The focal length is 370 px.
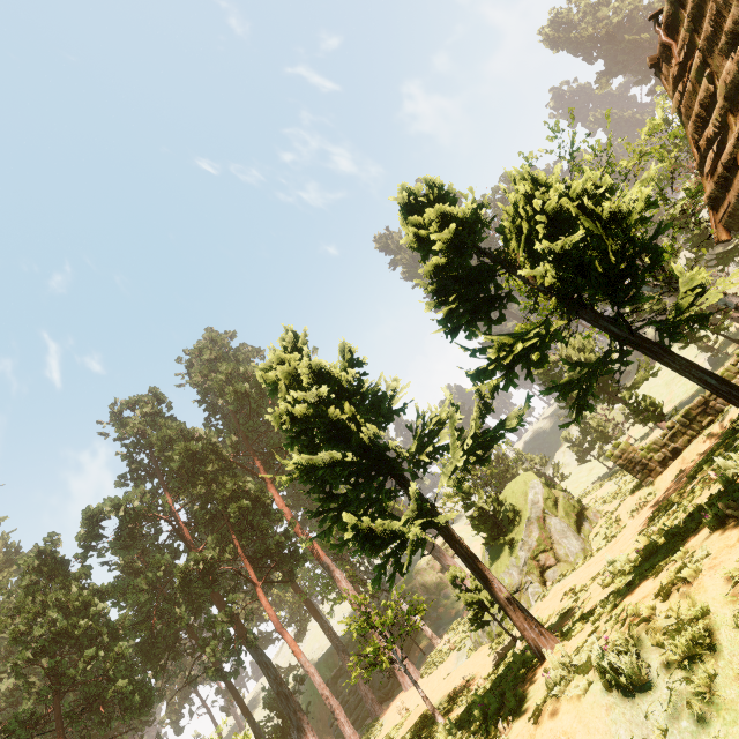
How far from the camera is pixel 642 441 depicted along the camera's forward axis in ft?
123

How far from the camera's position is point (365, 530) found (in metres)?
7.14

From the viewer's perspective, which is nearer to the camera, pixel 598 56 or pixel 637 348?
pixel 637 348

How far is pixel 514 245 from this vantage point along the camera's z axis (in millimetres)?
7988

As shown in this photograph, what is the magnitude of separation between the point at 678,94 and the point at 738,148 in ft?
11.5

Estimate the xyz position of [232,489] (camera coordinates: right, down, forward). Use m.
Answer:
(-10.42, 9.10, 28.12)

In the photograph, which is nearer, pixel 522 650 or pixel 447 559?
pixel 522 650

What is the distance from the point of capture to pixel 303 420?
10.2 meters

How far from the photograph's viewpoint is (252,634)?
2375cm

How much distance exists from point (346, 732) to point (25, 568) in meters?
23.5

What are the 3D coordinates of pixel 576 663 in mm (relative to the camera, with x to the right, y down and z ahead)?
(3015, 4275, 5375)

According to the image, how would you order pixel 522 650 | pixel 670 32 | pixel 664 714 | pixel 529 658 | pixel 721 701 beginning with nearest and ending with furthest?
pixel 721 701
pixel 664 714
pixel 529 658
pixel 670 32
pixel 522 650

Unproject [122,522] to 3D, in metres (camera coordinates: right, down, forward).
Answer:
(-18.23, 11.32, 27.33)

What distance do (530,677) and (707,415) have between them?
15752 mm

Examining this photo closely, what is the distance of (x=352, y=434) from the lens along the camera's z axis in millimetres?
8906

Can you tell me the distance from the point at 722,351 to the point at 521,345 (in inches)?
1834

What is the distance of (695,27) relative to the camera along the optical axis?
9117 mm

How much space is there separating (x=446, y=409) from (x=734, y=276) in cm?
756

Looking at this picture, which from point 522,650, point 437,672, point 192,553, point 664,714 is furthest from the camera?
point 192,553

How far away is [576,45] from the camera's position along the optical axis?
7069cm

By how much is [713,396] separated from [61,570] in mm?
39303

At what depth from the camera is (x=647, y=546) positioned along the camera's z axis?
886 centimetres

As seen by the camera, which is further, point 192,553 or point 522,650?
point 192,553
